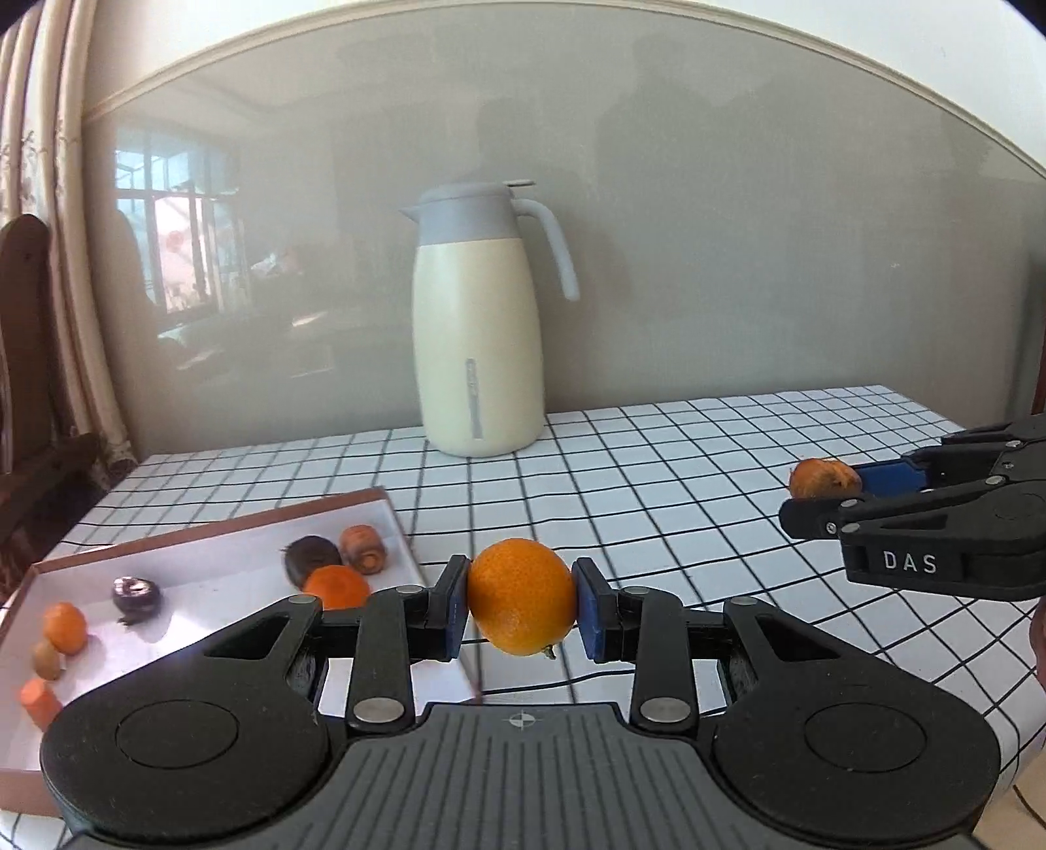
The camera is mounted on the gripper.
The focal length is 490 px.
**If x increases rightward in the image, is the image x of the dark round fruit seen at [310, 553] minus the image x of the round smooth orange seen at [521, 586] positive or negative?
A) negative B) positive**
A

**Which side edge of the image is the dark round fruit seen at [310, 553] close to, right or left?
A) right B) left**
B

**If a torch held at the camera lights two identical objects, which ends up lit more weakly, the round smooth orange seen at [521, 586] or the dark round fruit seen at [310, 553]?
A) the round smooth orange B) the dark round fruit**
B

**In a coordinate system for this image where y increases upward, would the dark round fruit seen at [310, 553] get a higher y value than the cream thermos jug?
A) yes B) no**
B

